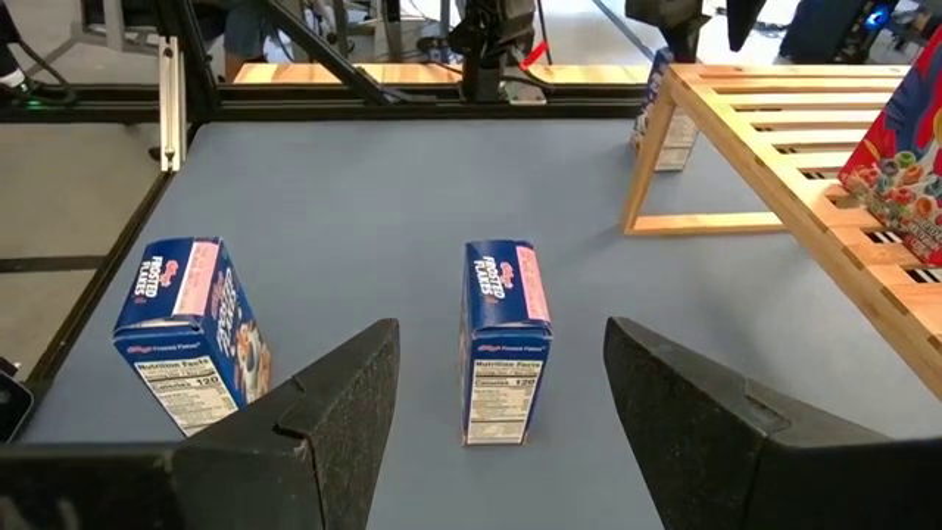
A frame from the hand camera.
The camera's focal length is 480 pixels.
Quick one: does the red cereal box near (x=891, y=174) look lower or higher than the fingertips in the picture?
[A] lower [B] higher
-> [B] higher
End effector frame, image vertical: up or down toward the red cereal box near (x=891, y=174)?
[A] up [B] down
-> [A] up
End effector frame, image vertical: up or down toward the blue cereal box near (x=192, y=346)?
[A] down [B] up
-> [A] down
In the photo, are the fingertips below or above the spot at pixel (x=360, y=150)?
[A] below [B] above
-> [A] below
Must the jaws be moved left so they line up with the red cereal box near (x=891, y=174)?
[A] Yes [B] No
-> [B] No
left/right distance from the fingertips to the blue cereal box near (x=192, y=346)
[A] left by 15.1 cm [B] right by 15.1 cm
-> [A] left by 15.1 cm
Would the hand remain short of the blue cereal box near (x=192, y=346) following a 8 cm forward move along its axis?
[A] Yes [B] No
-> [A] Yes
